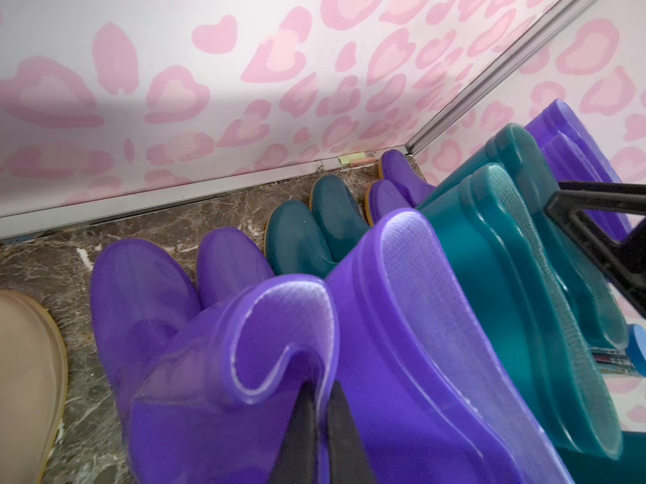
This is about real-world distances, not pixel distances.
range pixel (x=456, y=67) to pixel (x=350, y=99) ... 21.5 cm.
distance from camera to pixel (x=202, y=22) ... 20.7 cm.
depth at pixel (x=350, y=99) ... 39.3 cm.
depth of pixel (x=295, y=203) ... 38.1 cm.
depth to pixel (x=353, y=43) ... 30.3 cm.
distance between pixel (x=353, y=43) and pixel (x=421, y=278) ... 29.5 cm.
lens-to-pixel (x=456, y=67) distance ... 46.1 cm.
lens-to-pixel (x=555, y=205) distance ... 18.4 cm.
